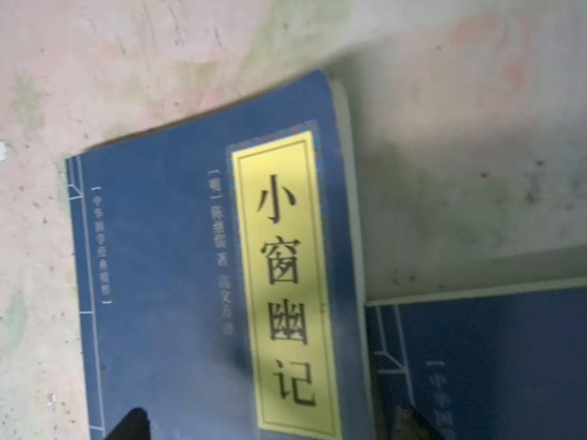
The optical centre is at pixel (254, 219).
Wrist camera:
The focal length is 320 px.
<question>camera frame (x right, y down, z forward): where is the yellow title label relative to the fingertip point, in millimetres?</question>
<answer>(4, -70, 14)</answer>
